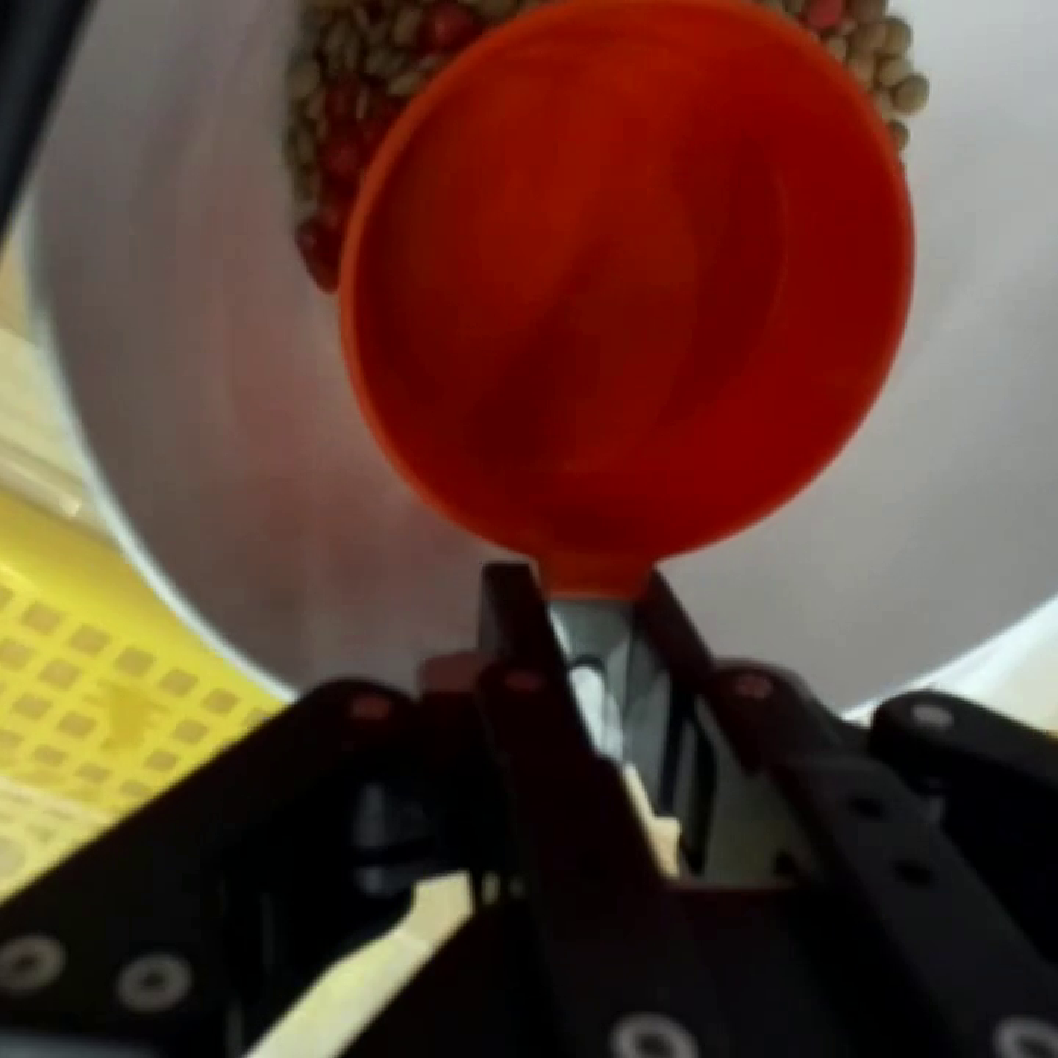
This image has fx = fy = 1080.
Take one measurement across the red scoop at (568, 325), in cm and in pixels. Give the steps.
Physical size ≈ 8.2 cm
Endpoints: (403, 473), (851, 75)
Size in pixels = √((851 − 403)² + (473 − 75)²) = 599 px
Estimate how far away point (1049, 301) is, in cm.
17.5
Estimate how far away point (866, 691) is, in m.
0.181
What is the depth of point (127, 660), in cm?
21.9
